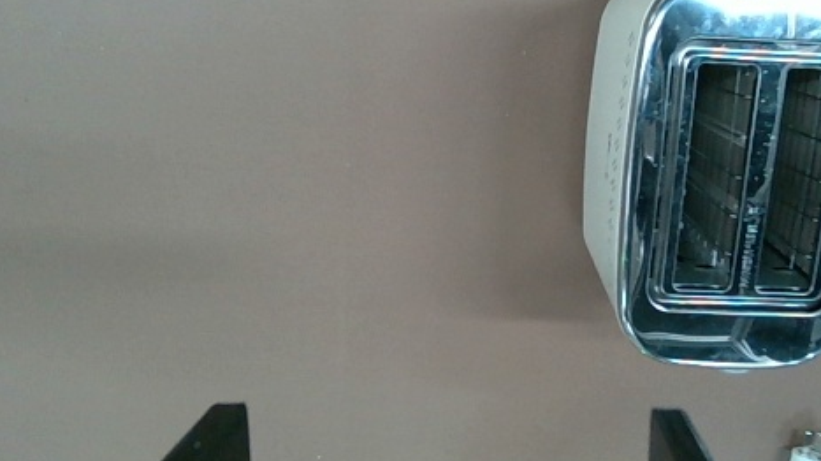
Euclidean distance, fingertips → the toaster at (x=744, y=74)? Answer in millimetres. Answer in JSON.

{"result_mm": 305}

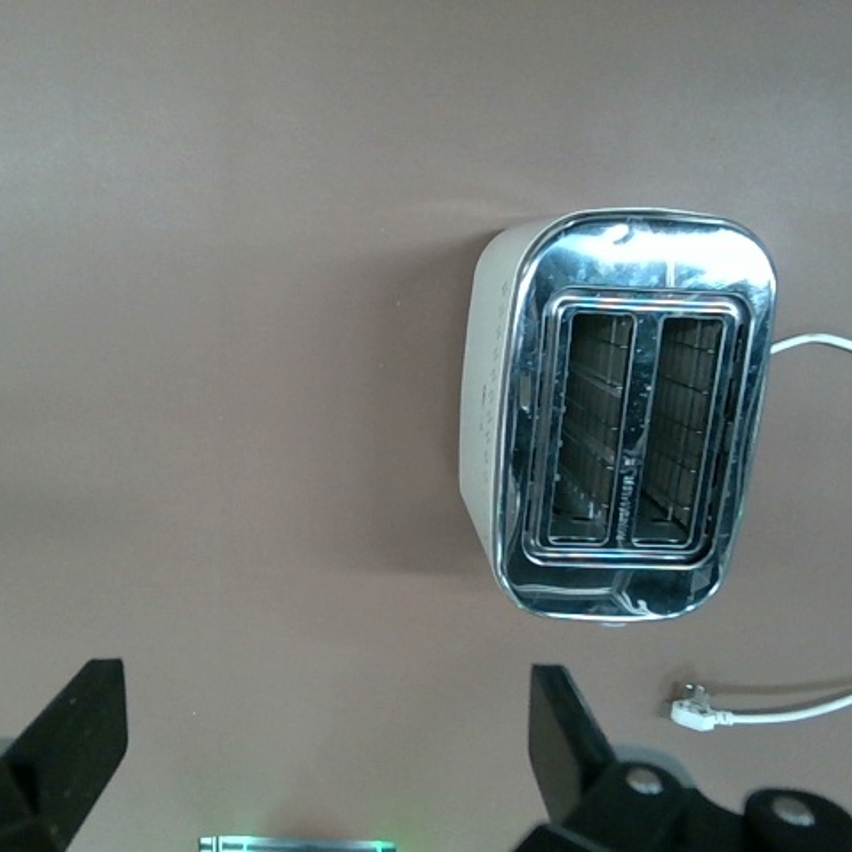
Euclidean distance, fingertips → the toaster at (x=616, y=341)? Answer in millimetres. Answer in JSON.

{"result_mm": 301}

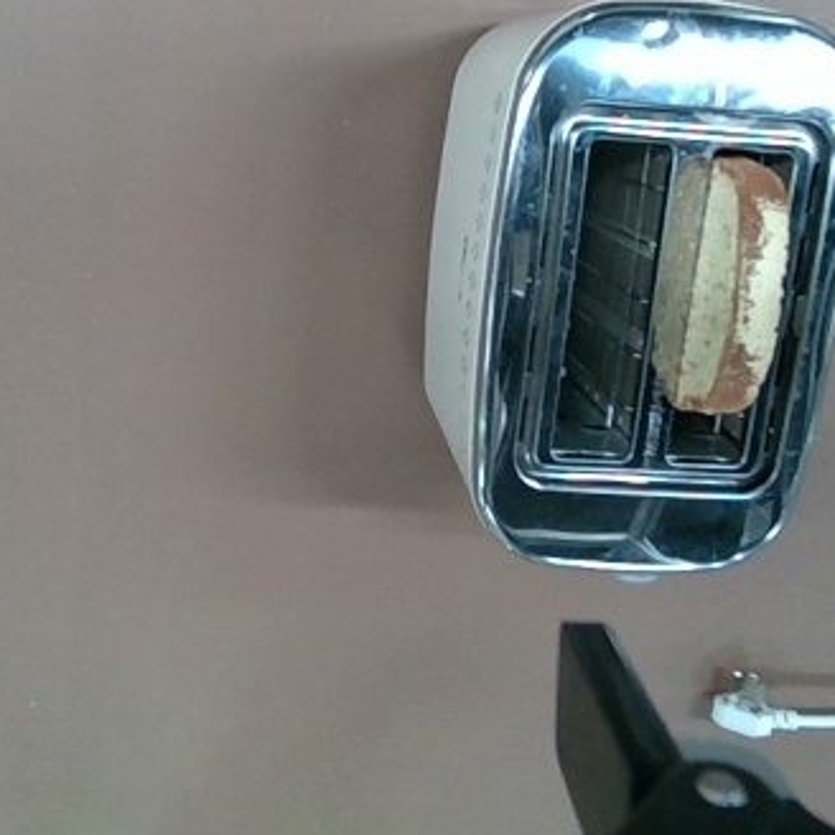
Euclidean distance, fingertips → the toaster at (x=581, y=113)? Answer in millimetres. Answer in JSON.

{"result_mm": 287}

